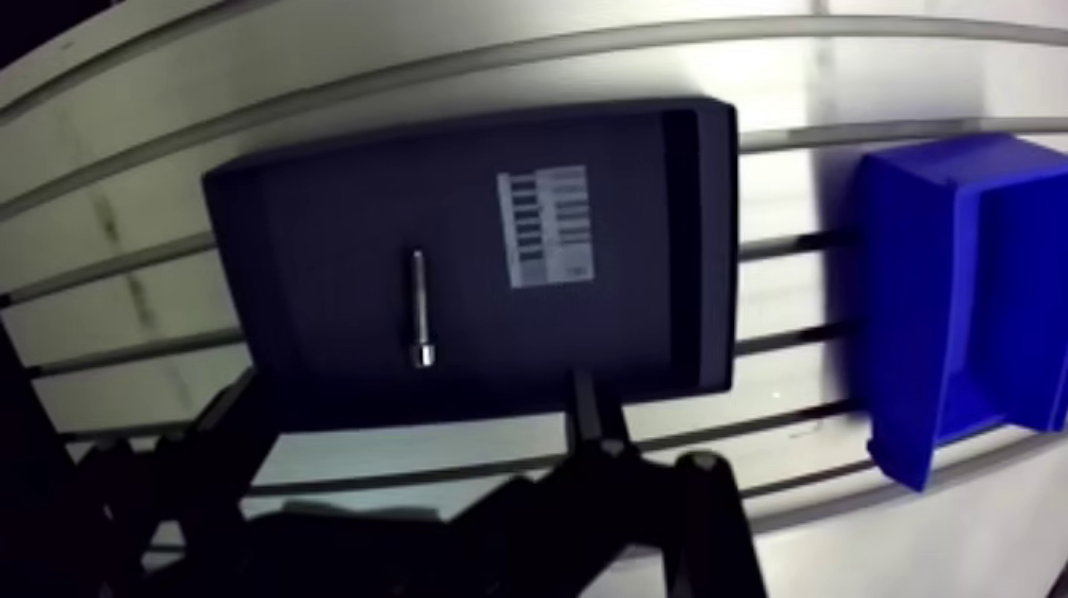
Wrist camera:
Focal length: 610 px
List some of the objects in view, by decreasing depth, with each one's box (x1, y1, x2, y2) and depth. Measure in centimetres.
1. blue plastic bin: [855, 135, 1068, 490]; 26.4 cm
2. black plastic tray: [205, 99, 737, 431]; 26.0 cm
3. metal bolt: [410, 250, 435, 369]; 26.0 cm

